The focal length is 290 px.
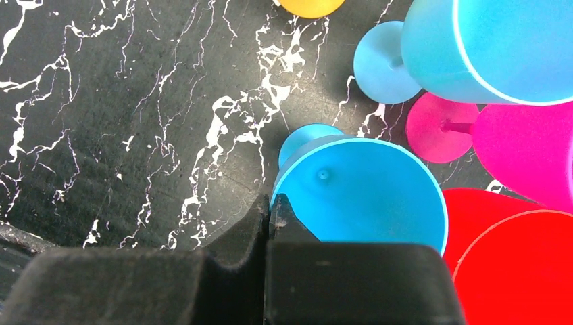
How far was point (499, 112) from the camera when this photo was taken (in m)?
0.17

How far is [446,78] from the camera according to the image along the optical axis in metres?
0.14

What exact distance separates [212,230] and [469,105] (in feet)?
0.93

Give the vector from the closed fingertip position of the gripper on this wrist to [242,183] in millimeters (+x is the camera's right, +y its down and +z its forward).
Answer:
(-36, 0, 142)

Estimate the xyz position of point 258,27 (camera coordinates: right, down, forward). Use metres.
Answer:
(-0.026, -0.125, 0.265)

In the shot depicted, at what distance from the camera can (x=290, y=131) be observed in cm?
28.4

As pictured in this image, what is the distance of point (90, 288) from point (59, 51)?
31.6cm

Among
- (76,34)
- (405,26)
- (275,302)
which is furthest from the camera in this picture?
(76,34)

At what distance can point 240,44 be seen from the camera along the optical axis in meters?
0.27

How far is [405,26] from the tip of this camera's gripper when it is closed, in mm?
124

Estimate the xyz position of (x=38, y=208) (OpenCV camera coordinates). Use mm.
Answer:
(-246, 42, 287)

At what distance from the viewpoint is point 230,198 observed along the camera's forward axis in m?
0.29

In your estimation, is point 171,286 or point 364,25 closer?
point 171,286

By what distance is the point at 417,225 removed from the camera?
15.1 cm

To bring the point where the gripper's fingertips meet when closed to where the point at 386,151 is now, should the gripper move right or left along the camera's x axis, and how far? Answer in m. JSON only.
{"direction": "right", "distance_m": 0.057}

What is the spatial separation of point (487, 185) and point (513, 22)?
0.18m

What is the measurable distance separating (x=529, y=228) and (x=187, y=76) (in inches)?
11.04

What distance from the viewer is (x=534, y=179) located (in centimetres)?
14.7

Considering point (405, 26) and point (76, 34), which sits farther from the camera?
point (76, 34)

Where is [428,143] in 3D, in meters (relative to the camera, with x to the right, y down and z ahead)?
(0.141, -0.022, 0.290)

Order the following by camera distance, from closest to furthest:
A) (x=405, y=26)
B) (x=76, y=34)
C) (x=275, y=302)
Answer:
(x=275, y=302), (x=405, y=26), (x=76, y=34)

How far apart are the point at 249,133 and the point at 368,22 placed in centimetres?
15.1

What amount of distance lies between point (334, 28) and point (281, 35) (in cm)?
4.9

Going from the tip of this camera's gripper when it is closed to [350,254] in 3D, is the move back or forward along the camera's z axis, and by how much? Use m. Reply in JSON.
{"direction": "back", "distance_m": 0.116}

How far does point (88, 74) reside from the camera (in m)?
0.27

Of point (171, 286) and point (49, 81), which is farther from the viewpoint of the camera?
point (49, 81)

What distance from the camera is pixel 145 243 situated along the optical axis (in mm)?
299
